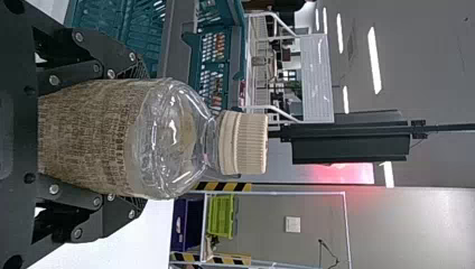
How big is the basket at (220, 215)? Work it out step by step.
Physical size ≈ 30.2 cm
Opposite edges: (220, 196), (220, 235)
Size in pixels = 235 − 196 = 39 px
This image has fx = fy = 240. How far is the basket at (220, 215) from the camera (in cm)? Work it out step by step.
Depth = focal length × physical size ÷ size in pixels = 240 × 30.2 ÷ 39 = 185.8 cm
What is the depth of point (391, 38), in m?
3.725
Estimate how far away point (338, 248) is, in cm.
200.5
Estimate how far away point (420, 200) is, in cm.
198.0
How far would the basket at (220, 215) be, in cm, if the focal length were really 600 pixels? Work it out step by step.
Depth = focal length × physical size ÷ size in pixels = 600 × 30.2 ÷ 39 = 464.6 cm
